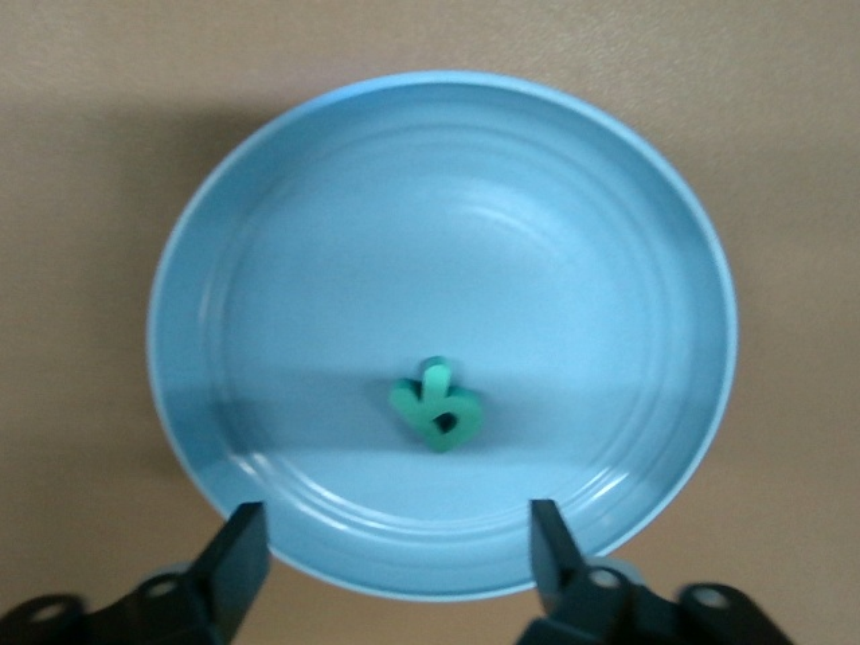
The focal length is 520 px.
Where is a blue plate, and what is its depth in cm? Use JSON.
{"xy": [476, 221], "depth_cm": 17.7}
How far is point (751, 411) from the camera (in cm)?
21.2
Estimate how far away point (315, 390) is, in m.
0.198
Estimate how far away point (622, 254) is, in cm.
17.9
